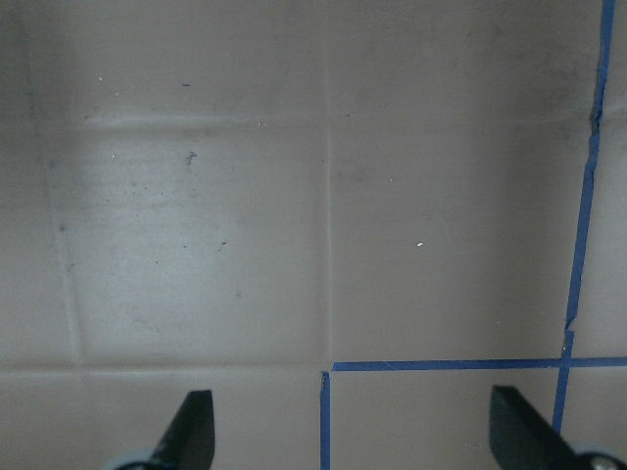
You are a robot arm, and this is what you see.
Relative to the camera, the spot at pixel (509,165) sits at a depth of 39.8 centimeters.
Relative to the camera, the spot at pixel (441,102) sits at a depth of 38.5 centimeters.
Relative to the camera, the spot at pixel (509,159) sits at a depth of 39.6 centimeters.
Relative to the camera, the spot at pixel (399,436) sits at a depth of 46.1 centimeters.
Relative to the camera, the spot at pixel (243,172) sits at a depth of 40.0 centimeters.
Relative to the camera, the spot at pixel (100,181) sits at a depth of 40.2 centimeters.
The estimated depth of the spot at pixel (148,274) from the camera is 42.2 centimeters.
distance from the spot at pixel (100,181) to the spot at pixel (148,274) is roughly 9.3 centimeters
